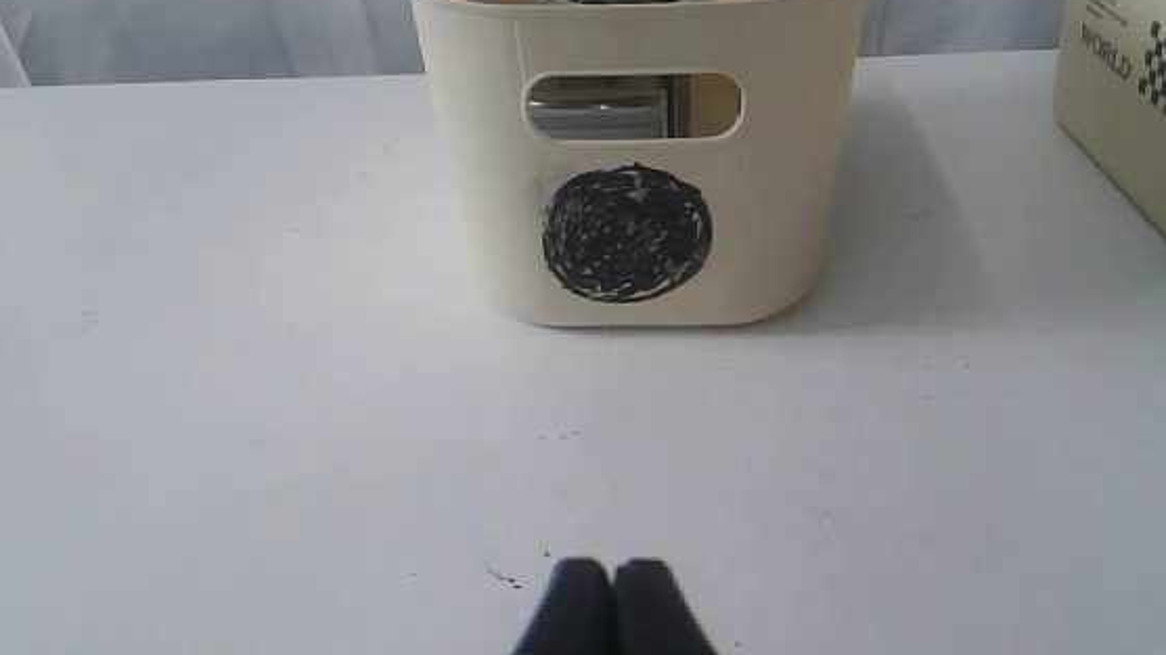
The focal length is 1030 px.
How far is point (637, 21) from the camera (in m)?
0.35
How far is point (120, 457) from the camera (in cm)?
38.7
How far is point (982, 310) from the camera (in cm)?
44.6
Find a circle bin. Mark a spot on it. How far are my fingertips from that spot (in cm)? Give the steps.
Where the fingertips would meet: at (612, 634), depth ≈ 12.0 cm
Circle bin: at (691, 229), depth ≈ 40.5 cm
Forward = object depth - fingertip depth = 40.5 - 12.0 = 28.5 cm
Right of the fingertips ≈ 3.5 cm
Down from the fingertips ≈ -8.3 cm
Straight-line distance = sqrt(forward^2 + right^2 + down^2) = sqrt(28.5^2 + 3.5^2 + (-8.3)^2) = 29.9 cm
